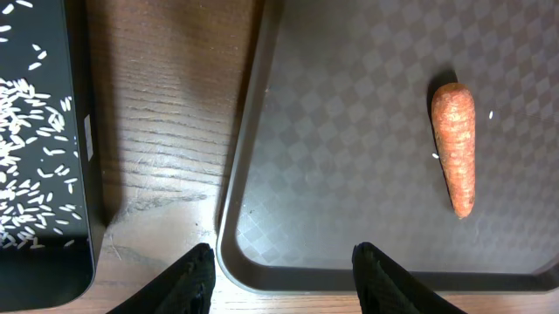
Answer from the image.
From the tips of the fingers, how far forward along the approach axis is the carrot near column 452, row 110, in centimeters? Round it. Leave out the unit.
11
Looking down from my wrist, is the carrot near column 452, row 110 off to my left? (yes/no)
No
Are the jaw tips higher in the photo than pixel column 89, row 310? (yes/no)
Yes
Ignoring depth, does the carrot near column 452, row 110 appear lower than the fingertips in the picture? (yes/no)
No
